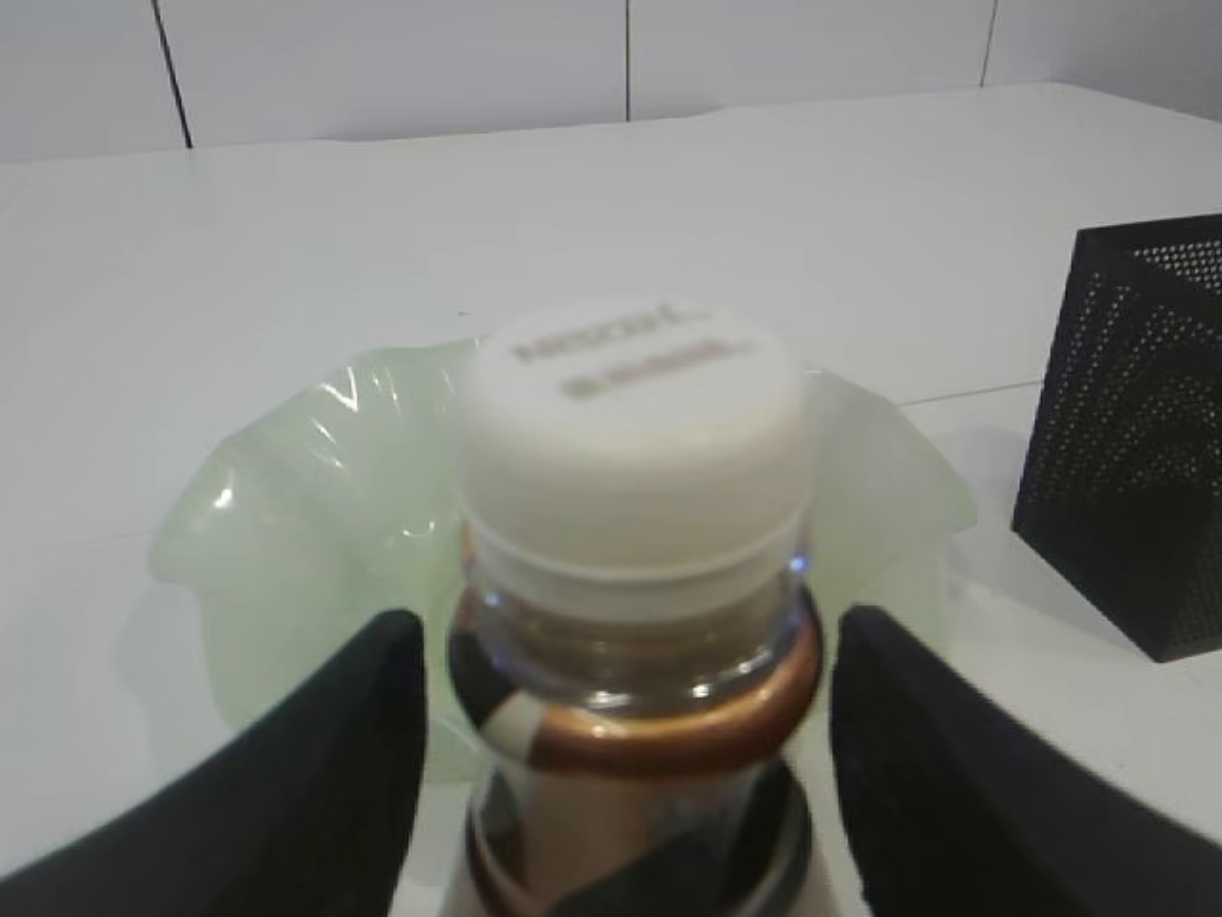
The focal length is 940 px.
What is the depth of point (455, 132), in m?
0.886
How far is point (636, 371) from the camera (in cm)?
7.9
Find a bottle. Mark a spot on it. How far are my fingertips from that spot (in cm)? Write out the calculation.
Where the fingertips would meet: pixel (630, 674), depth ≈ 12.0 cm
Bottle: pixel (634, 635), depth ≈ 7.8 cm
Forward = object depth - fingertip depth = 7.8 - 12.0 = -4.2 cm
Right of the fingertips ≈ 0.0 cm
Down from the fingertips ≈ -1.4 cm
Distance = √(forward² + right² + down²) = √((-4.2)² + 0.0² + (-1.4)²) = 4.4 cm
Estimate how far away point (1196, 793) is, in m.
0.238
